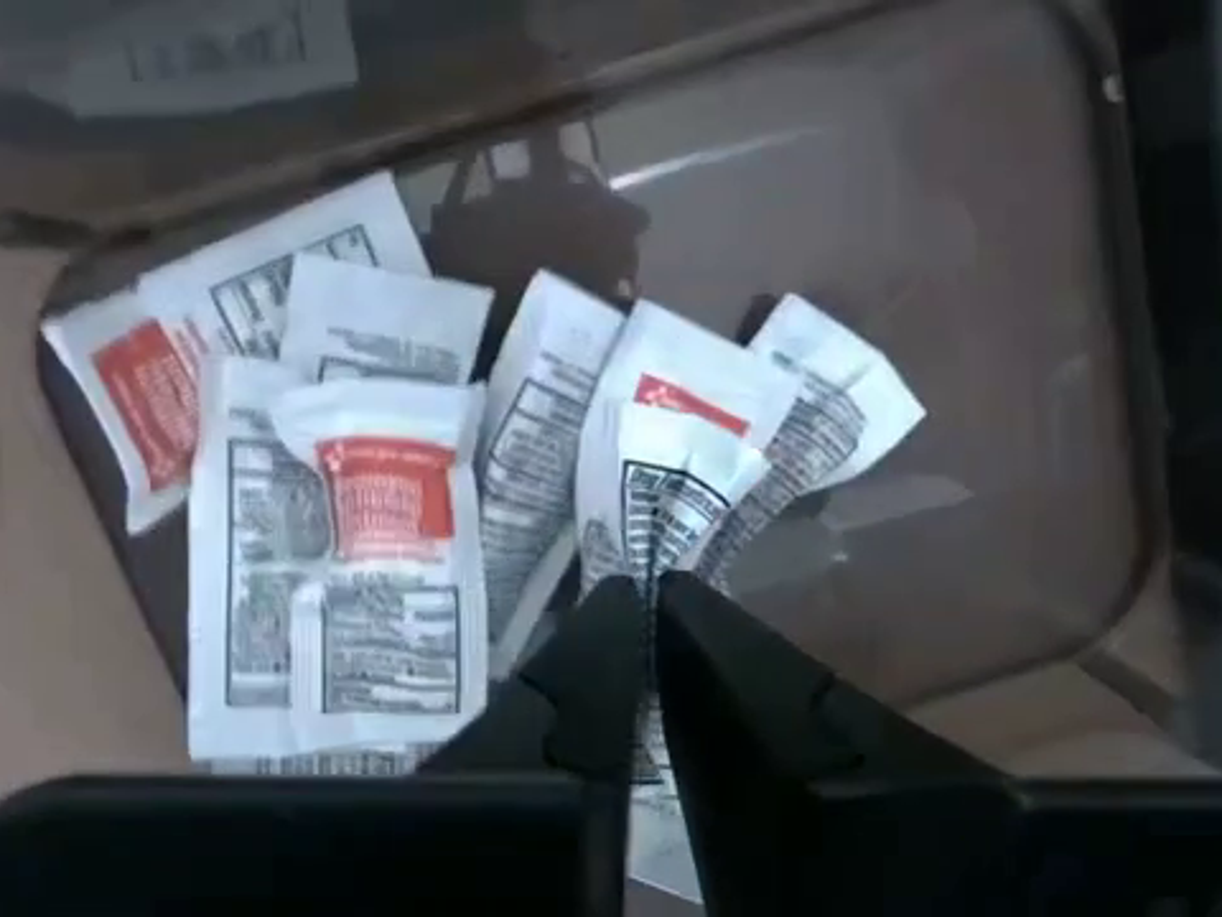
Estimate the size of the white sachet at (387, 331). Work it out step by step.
Real span ~ 2.7 cm
Opposite edges: (286, 313), (476, 347)
Apparent span = sqrt((476 - 286)**2 + (347 - 313)**2) = 193 px
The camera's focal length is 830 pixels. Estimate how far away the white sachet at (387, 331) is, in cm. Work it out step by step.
Distance from the camera = focal length * real span / apparent span = 830 * 2.7 / 193 = 11.6 cm
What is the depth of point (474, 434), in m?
0.121
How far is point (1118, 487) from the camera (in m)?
0.142
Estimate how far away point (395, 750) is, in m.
0.131
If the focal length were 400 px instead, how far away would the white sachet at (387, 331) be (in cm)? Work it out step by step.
Distance from the camera = focal length * real span / apparent span = 400 * 2.7 / 193 = 5.6 cm
